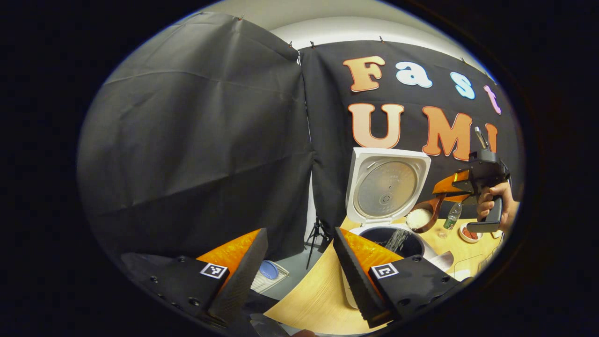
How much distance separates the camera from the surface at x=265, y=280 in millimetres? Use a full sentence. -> In camera coordinates, the surface at x=265, y=280 has a depth of 873 mm.
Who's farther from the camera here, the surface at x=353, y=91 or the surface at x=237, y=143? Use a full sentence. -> Of the two, the surface at x=353, y=91 and the surface at x=237, y=143, the farther is the surface at x=353, y=91.
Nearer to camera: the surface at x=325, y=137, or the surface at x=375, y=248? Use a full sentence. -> Between the surface at x=375, y=248 and the surface at x=325, y=137, the nearer to the camera turns out to be the surface at x=375, y=248.
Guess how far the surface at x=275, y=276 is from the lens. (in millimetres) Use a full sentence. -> From the viewpoint of this photo, the surface at x=275, y=276 is 919 mm away.
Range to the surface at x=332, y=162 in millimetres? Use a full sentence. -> The surface at x=332, y=162 has a depth from the camera of 1063 mm.
